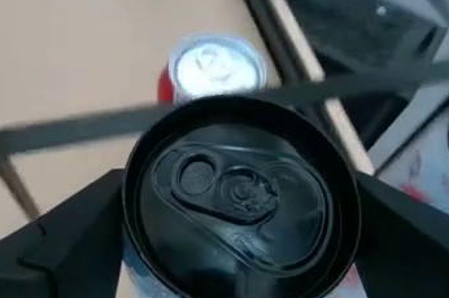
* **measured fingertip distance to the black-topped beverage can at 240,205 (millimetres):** 17
